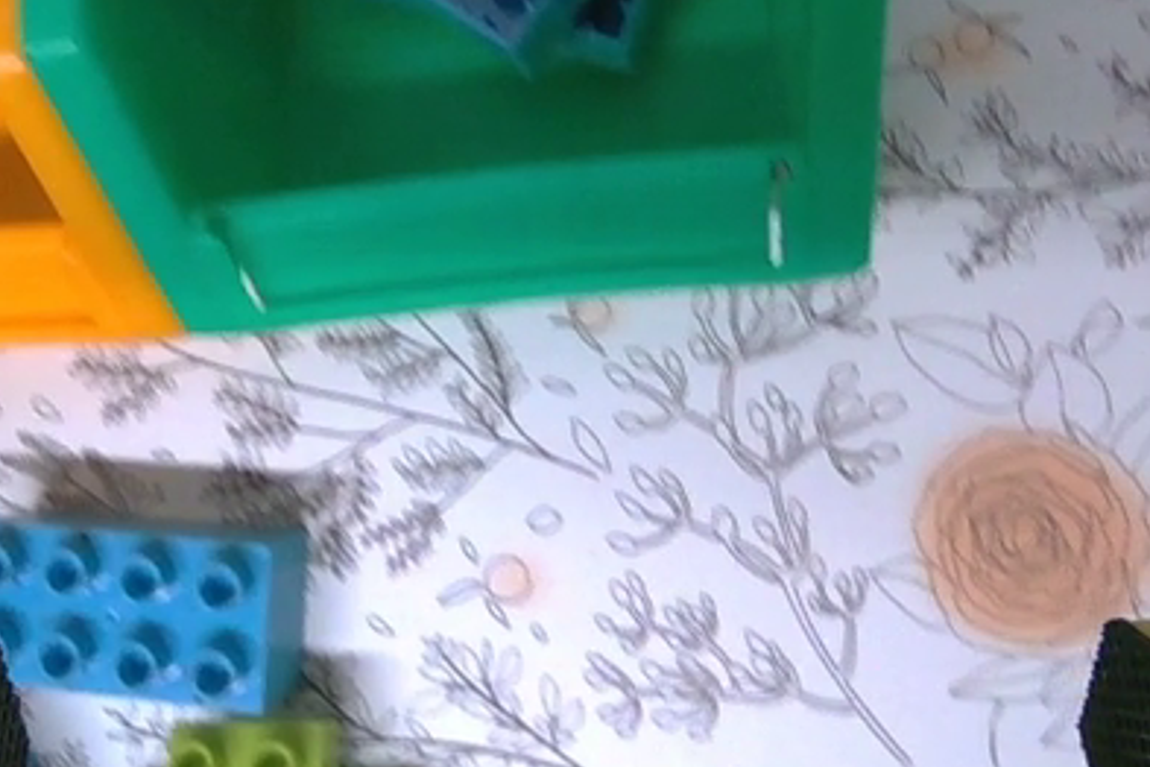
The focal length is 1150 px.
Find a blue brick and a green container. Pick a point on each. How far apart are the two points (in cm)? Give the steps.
Blue brick: pixel (124, 613), depth ≈ 21.8 cm
Green container: pixel (311, 153), depth ≈ 23.4 cm
Gap in the image plane ≈ 9.5 cm
Depth gap = 23.4 - 21.8 = 1.6 cm
Total distance = √(gap in the image plane² + depth gap²) = √(9.5² + 1.6²) = 9.6 cm
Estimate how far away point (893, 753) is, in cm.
20.8
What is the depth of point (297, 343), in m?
0.236
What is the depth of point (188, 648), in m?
0.215
